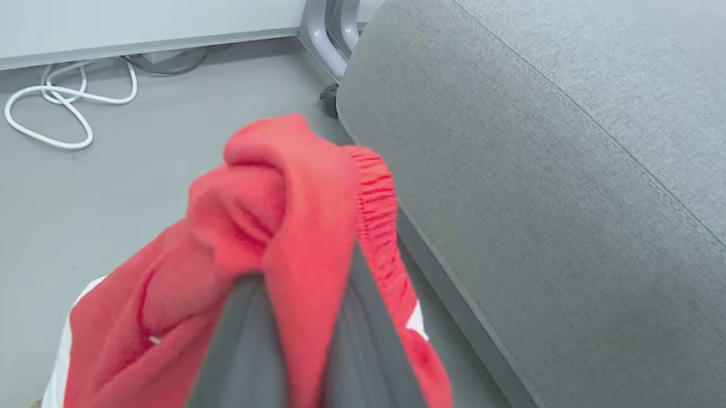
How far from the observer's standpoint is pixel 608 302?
34.3 cm

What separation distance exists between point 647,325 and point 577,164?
125 mm

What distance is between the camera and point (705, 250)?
0.302 meters

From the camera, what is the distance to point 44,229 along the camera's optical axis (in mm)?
477

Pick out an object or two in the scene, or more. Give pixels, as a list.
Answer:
- clothing (264, 196)

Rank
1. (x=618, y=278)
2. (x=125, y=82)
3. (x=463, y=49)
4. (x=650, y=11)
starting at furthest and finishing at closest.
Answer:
(x=125, y=82) > (x=650, y=11) > (x=463, y=49) > (x=618, y=278)

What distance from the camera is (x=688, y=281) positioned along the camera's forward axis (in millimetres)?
306

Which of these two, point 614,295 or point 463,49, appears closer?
point 614,295

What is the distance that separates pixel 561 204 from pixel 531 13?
0.625ft

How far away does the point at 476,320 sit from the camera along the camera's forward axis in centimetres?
47.3

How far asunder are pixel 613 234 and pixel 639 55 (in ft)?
0.571

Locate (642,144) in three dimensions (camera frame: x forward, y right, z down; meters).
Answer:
(0.329, 0.211, -0.046)

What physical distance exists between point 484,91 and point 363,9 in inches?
20.65

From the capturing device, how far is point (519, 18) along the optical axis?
1.297ft

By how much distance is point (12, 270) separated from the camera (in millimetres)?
439

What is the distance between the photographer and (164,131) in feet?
2.035

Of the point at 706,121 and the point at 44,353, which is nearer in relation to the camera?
the point at 706,121

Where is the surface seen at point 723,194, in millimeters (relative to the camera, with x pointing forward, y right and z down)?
(311, 254, -7)
